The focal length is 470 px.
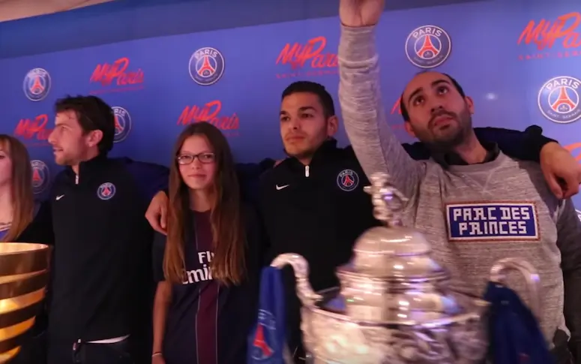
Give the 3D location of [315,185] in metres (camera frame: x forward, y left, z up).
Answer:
(1.43, -0.08, -0.01)

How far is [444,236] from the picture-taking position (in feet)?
3.68

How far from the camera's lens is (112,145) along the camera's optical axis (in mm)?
1949

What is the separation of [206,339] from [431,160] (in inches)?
32.5

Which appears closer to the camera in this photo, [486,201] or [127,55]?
[486,201]

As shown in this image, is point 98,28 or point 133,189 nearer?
point 133,189

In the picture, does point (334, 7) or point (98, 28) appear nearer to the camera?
point (334, 7)

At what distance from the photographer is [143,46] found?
2.01 meters

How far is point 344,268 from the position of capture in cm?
62

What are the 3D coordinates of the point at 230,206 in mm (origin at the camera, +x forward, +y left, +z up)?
(1483, 189, -76)

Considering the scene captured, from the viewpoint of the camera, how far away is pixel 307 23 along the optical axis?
5.84 feet

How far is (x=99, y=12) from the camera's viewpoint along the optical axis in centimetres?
214

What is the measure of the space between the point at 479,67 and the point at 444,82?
406mm

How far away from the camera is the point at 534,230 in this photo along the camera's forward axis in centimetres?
110

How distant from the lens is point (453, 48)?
1612mm

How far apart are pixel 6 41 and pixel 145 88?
2.99ft

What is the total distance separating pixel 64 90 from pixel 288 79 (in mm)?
1084

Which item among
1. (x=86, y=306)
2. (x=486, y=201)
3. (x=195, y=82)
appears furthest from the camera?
(x=195, y=82)

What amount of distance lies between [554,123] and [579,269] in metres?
0.51

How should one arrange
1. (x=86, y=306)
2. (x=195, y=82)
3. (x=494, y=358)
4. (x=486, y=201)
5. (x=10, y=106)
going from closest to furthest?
(x=494, y=358) < (x=486, y=201) < (x=86, y=306) < (x=195, y=82) < (x=10, y=106)

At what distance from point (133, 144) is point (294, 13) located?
0.87 meters

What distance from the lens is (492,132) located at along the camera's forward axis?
1.33 metres

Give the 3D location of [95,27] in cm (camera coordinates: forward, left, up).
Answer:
(215, 89, 71)
